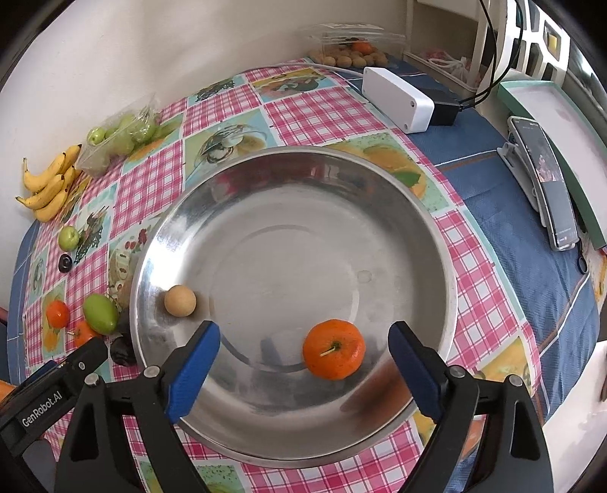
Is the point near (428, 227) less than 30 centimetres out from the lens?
yes
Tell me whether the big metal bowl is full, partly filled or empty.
The bowl is mostly empty, with just two items in it.
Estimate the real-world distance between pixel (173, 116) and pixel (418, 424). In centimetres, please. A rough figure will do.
About 54 centimetres.
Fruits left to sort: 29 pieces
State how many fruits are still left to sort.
29 pieces
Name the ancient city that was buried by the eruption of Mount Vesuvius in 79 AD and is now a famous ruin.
Pompeii was buried by the eruption of Mount Vesuvius in 79 AD.
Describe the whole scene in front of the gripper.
A large, shiny metal bowl sits on a table with a pink-and-white checked, fruit-patterned cloth, and it holds an orange fruit and a small brown round item. Bananas, green fruit and other produce lie to the left, while a white device with black cables and a phone are to the right. Two dark gripper fingers with blue pads reach in from the bottom.
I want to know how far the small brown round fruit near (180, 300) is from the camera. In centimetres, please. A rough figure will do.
About 16 centimetres.
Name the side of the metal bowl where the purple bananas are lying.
The bananas are yellow, and they're on the left.
